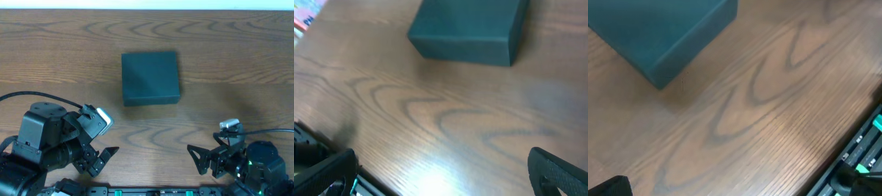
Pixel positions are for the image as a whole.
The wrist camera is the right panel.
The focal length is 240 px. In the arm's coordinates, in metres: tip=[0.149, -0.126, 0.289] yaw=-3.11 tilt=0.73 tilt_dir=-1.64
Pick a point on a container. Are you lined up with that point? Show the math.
Container: pixel (652, 17)
Going straight down, the gripper lands at: (720, 175)
Error right in the image ≈ -0.109 m
Error up in the image ≈ 0.225 m
Image right, in the arm's axes = (cos(yaw), sin(yaw)) = (cos(-3.11), sin(-3.11)) = (-1.000, -0.032)
Image up, in the arm's axes = (-sin(yaw), cos(yaw)) = (0.032, -1.000)
Move = error right * image right + error up * image up = -0.109 * (-1.000, -0.032) + 0.225 * (0.032, -1.000) = (0.116, -0.222) m
Goal = tip + move = (0.149, -0.126) + (0.116, -0.222) = (0.265, -0.348) m
Length of the move = sqrt(0.116^2 + (-0.222)^2) = 0.250 m
Lined up (within 0.02 m)? 0.250 >= 0.02, so no
